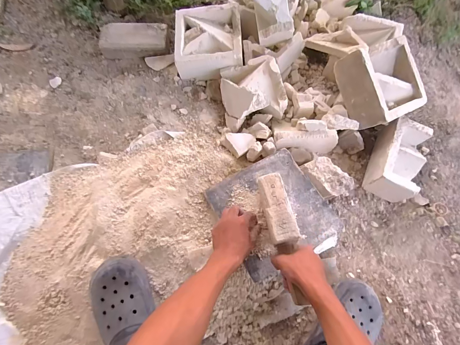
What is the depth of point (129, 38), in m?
0.828
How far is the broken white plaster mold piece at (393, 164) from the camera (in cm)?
72.1
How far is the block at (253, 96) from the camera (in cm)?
76.1
